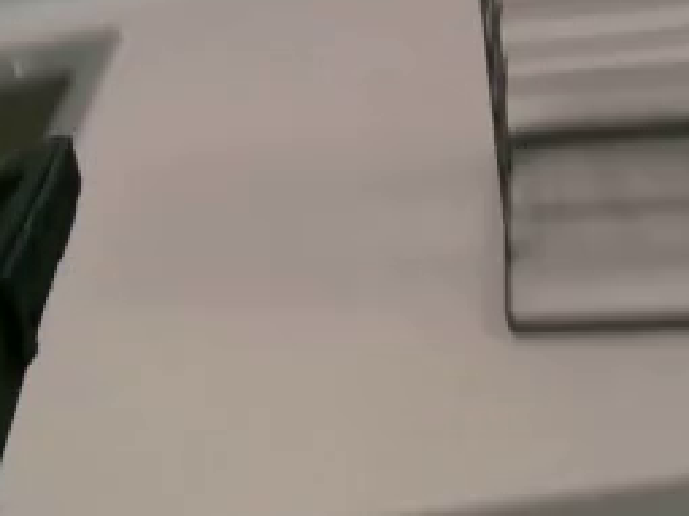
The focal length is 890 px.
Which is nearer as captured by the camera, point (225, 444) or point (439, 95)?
point (225, 444)

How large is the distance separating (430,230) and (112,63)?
352 mm

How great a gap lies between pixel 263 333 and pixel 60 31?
45.8 cm

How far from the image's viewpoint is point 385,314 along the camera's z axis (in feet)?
1.40

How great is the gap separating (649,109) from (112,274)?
0.33 metres

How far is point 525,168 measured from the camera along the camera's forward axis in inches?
19.29

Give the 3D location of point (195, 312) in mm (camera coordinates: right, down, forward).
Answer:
(-76, 27, 454)

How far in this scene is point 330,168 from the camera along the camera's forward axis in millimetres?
527

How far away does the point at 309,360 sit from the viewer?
415mm

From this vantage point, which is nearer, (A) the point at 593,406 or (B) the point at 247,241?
(A) the point at 593,406

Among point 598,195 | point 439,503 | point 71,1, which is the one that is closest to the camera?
point 439,503

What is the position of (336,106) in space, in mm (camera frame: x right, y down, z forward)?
(-5, -100, 581)

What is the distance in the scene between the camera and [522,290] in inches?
16.59

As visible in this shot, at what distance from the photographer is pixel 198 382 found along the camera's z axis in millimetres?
418

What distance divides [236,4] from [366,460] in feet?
1.61

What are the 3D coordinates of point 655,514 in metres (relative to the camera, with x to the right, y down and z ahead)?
(0.119, 0.098, 0.342)

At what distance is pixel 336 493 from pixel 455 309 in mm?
109

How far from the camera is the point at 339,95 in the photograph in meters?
0.59

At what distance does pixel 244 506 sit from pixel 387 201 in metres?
0.20

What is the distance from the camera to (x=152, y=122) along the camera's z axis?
0.61 m

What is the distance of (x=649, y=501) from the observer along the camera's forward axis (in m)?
0.34

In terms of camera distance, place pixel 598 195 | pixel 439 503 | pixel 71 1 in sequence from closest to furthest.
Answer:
pixel 439 503 → pixel 598 195 → pixel 71 1

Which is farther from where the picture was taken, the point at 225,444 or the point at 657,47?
the point at 657,47
